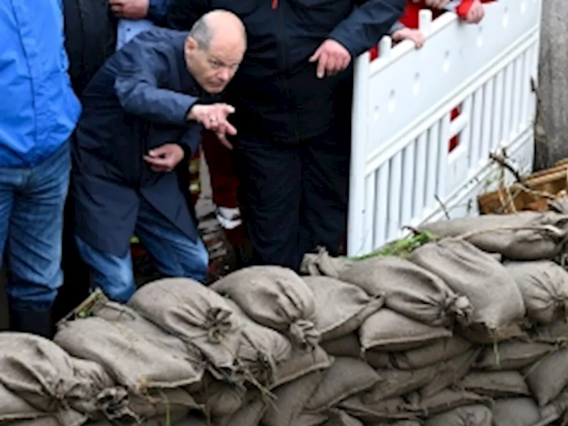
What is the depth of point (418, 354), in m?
11.788
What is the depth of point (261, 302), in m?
11.109
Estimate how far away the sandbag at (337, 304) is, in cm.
1149.1
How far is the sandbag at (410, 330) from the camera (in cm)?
1157.5
